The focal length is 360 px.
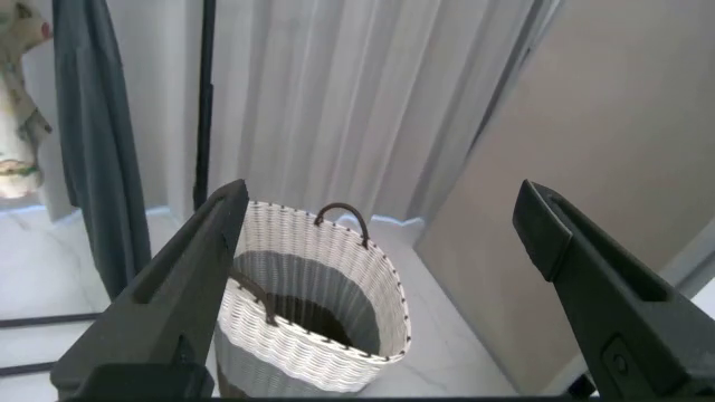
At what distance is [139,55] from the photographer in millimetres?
1114

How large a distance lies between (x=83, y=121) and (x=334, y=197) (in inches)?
46.90

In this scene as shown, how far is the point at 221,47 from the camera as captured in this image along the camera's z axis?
1.139 m

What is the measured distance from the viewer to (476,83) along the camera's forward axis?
5.151 feet

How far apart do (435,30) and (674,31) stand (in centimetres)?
71.3

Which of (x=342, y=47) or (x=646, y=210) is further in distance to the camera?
(x=342, y=47)

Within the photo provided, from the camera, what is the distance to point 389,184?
5.671 feet

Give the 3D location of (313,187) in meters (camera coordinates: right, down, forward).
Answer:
(-0.175, -0.061, 1.596)

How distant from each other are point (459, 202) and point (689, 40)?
2.949ft

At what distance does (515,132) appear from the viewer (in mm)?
1308

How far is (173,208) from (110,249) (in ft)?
2.977

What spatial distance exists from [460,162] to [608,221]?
0.896 meters

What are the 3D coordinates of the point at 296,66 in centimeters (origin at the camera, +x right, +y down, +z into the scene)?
(-19.6, -47.1, 125.2)

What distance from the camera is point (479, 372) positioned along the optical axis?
122.9cm

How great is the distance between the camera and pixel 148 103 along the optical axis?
3.938 feet

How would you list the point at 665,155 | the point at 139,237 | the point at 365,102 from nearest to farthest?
the point at 139,237 → the point at 665,155 → the point at 365,102

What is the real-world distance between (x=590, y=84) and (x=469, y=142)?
2.357ft

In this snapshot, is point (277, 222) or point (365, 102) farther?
point (365, 102)

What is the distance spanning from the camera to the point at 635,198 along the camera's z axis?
921mm

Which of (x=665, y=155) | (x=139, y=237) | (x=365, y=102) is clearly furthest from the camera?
(x=365, y=102)

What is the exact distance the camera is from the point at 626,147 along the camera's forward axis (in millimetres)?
951

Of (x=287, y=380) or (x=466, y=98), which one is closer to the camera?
(x=287, y=380)

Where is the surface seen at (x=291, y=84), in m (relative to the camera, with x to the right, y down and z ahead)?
(-0.222, -0.419, 1.287)
